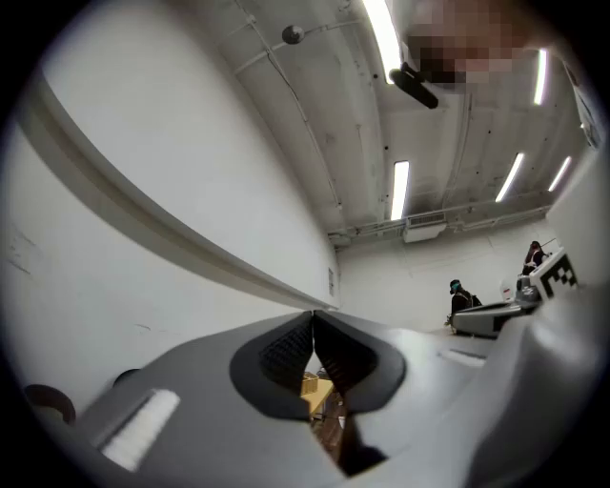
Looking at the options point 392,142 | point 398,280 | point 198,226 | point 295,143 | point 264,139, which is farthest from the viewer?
point 398,280

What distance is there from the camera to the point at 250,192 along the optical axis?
1.04 meters

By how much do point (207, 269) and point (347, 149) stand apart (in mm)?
2266

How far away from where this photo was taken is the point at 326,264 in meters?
2.79

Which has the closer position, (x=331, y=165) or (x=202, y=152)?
(x=202, y=152)

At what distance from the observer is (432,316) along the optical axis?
2344 mm

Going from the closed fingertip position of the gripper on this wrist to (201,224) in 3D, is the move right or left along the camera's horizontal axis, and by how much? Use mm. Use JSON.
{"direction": "left", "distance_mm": 547}

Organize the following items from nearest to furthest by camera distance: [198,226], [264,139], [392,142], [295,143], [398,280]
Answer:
[198,226] < [264,139] < [295,143] < [392,142] < [398,280]

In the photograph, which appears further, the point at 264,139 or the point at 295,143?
the point at 295,143

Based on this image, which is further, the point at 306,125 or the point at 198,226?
the point at 306,125

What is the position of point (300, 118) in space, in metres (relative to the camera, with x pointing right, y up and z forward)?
(-0.082, 1.480, 1.396)

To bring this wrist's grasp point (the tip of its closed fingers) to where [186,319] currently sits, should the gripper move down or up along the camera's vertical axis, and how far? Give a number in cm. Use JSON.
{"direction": "down", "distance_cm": 35.5}

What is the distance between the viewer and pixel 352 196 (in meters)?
2.64

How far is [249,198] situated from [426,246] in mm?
4148

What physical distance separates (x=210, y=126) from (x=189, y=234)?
0.75m

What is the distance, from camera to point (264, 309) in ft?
3.87

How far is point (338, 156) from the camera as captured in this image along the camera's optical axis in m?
1.99

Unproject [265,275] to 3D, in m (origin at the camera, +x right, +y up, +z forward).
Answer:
(-0.342, -0.272, 1.119)

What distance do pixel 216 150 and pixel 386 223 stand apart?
3495 millimetres

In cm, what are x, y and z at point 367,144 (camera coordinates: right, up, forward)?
(87.0, 143.1, 176.1)

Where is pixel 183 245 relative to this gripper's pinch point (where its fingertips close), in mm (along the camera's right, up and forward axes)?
(-698, 37, 541)

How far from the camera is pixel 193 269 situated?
26.86 inches

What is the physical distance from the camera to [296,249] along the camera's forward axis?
165.9cm

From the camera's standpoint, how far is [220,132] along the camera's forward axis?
0.79 meters

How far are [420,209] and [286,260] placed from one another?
349.6 centimetres

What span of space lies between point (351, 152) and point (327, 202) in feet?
3.02

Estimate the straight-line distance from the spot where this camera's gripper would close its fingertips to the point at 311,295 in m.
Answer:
1.80
